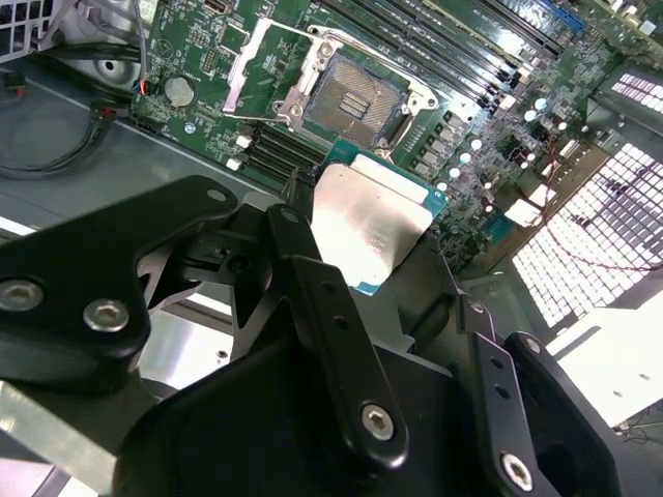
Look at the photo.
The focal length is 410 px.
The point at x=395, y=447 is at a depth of 6 centimetres.
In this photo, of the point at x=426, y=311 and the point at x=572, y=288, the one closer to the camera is the point at x=426, y=311.
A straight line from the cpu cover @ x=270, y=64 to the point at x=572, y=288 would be 25 centimetres long.
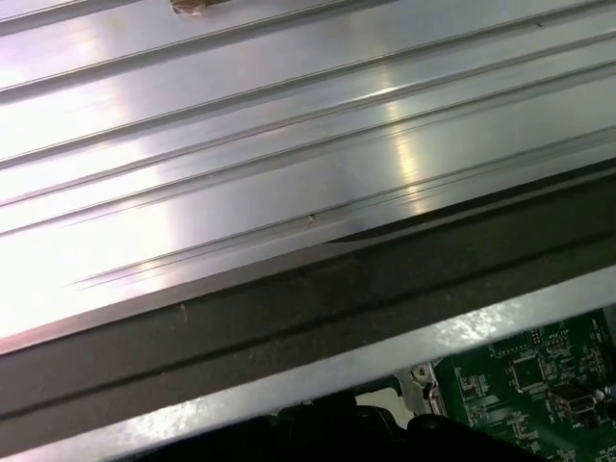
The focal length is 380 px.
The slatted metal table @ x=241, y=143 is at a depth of 22 centimetres.
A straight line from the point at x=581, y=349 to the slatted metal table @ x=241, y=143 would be 22 centimetres long.
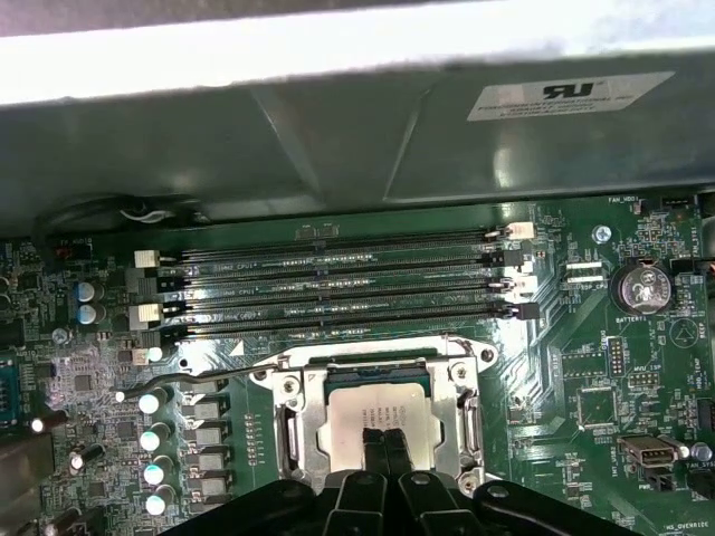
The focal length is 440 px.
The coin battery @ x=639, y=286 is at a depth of 18 centimetres.
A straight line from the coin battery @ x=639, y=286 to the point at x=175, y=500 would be 21 centimetres long.
